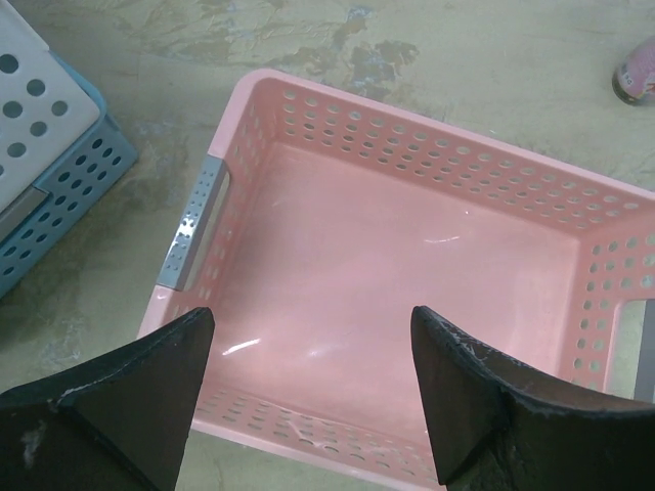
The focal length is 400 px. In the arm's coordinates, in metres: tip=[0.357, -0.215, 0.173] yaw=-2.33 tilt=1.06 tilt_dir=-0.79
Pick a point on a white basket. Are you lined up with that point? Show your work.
White basket: at (46, 112)
Spot straight below the gripper: (305, 327)
Error right in the picture ≈ -0.132 m
Error up in the picture ≈ 0.102 m
Picture right, in the arm's axes = (cos(yaw), sin(yaw)) = (cos(-2.33), sin(-2.33)) = (-0.688, -0.725)
Picture up, in the arm's axes = (-sin(yaw), cos(yaw)) = (0.725, -0.688)
Move = error right * picture right + error up * picture up = -0.132 * (-0.688, -0.725) + 0.102 * (0.725, -0.688) = (0.165, 0.026) m
Goal = tip + move = (0.357, -0.215) + (0.165, 0.026) = (0.522, -0.189) m
Length of the move = sqrt(0.165^2 + 0.026^2) = 0.167 m
Lined up (within 0.02 m)? 0.167 >= 0.02, so no
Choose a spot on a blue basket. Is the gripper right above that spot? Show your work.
Blue basket: at (87, 169)
Spot straight below the gripper: (305, 327)
Error right in the picture ≈ -0.148 m
Error up in the picture ≈ 0.101 m
Picture right, in the arm's axes = (cos(yaw), sin(yaw)) = (cos(-2.33), sin(-2.33)) = (-0.688, -0.725)
Picture up, in the arm's axes = (-sin(yaw), cos(yaw)) = (0.725, -0.688)
Move = error right * picture right + error up * picture up = -0.148 * (-0.688, -0.725) + 0.101 * (0.725, -0.688) = (0.175, 0.038) m
Goal = tip + move = (0.357, -0.215) + (0.175, 0.038) = (0.532, -0.177) m
Length of the move = sqrt(0.175^2 + 0.038^2) = 0.179 m
Lined up (within 0.02 m)? 0.179 >= 0.02, so no
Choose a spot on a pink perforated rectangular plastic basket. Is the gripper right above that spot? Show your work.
Pink perforated rectangular plastic basket: at (342, 210)
Spot straight below the gripper: (305, 327)
Error right in the picture ≈ 0.027 m
Error up in the picture ≈ 0.092 m
Picture right, in the arm's axes = (cos(yaw), sin(yaw)) = (cos(-2.33), sin(-2.33)) = (-0.688, -0.725)
Picture up, in the arm's axes = (-sin(yaw), cos(yaw)) = (0.725, -0.688)
Move = error right * picture right + error up * picture up = 0.027 * (-0.688, -0.725) + 0.092 * (0.725, -0.688) = (0.048, -0.083) m
Goal = tip + move = (0.357, -0.215) + (0.048, -0.083) = (0.405, -0.298) m
Length of the move = sqrt(0.048^2 + (-0.083)^2) = 0.096 m
Lined up (within 0.02 m)? 0.096 >= 0.02, so no
